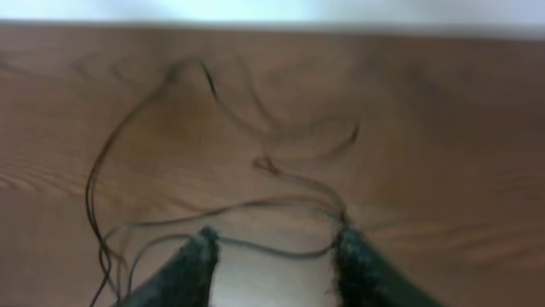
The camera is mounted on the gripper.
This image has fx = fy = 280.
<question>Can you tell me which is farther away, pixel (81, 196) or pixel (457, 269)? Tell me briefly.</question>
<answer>pixel (81, 196)</answer>
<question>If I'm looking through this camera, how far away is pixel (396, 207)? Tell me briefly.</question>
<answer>Estimated at 408 mm.</answer>
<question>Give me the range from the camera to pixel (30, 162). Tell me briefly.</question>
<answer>I'd estimate 523 mm.</answer>
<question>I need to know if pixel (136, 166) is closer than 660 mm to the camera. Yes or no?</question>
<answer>Yes</answer>
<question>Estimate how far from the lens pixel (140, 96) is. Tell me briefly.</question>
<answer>Pixel (140, 96) sits about 517 mm away.</answer>
